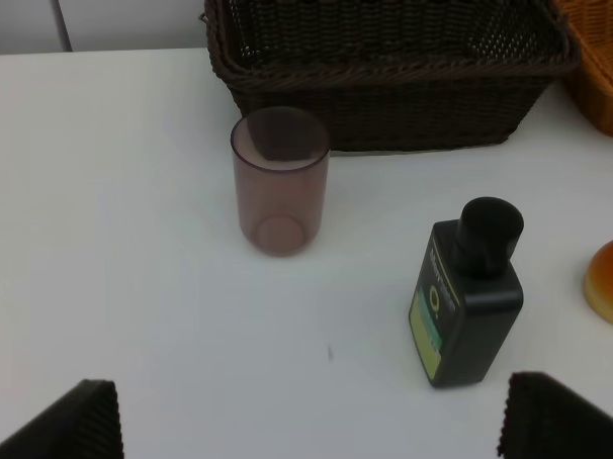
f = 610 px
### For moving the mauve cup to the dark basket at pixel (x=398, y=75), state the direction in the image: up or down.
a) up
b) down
a) up

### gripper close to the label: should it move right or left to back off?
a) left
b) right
a) left

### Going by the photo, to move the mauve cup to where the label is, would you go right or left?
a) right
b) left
a) right

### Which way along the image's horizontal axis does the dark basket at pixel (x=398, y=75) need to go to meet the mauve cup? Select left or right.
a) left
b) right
a) left

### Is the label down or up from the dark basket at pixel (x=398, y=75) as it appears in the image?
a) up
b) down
b) down

